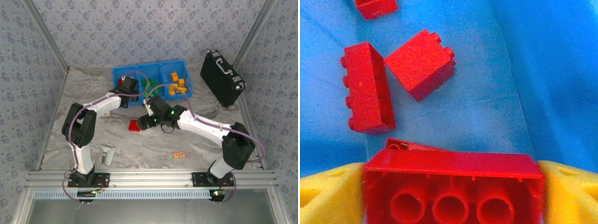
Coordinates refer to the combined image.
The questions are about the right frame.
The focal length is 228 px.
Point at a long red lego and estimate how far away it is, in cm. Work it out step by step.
Pixel: (454, 188)
Edges: (364, 188), (542, 188)
Apparent span = 542 − 364 = 178 px
Actual span ≈ 6.3 cm
Distance = focal length × actual span / apparent span = 228 × 6.3 / 178 = 8.1 cm
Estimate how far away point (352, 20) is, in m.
0.211
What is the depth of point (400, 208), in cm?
8.3
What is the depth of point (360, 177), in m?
0.087
